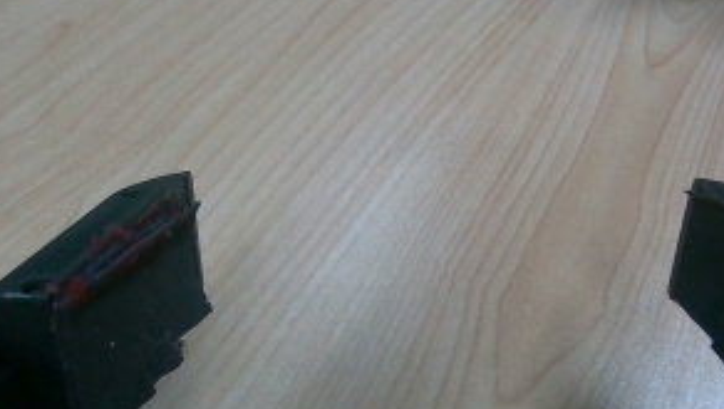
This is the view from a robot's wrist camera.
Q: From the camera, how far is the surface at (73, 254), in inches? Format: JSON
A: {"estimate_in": 2.7}
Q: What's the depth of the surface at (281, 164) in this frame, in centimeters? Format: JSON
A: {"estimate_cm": 16.6}
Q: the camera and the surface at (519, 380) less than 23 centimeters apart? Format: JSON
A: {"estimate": true}
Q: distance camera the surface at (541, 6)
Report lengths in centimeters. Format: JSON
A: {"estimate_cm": 20.6}
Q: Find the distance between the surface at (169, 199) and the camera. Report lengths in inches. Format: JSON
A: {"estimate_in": 3.4}
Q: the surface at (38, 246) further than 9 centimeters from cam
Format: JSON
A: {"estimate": true}
